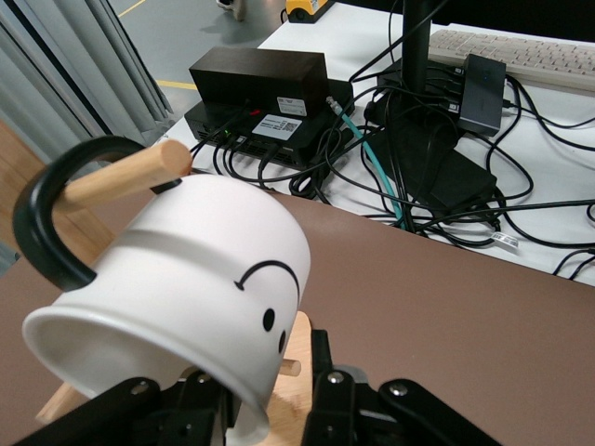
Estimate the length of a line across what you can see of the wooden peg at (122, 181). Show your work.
Physical span ≈ 1.0 cm
Edge pixels: (114, 162), (128, 195)
Span in pixels = √((128 - 114)² + (195 - 162)²) = 36 px
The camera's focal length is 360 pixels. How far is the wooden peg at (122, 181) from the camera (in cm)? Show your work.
Depth = focal length · physical span / span in pixels = 360 · 1.0 / 36 = 10.0 cm
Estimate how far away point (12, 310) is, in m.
0.502
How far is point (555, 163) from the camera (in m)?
0.498
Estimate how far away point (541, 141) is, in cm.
52.7
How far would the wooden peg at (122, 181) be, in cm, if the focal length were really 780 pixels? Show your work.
Depth = focal length · physical span / span in pixels = 780 · 1.0 / 36 = 21.7 cm
